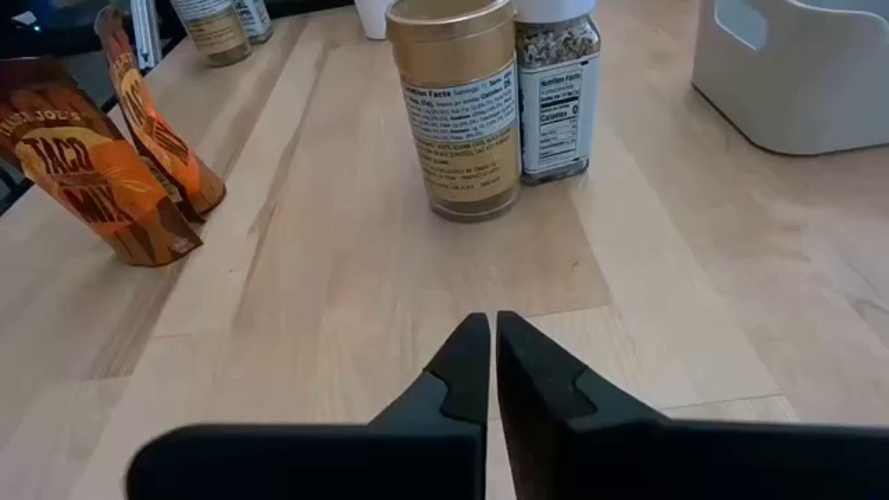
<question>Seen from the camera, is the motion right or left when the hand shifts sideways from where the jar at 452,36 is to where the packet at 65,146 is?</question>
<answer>left</answer>
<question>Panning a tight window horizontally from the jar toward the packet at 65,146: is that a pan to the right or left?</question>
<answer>left</answer>
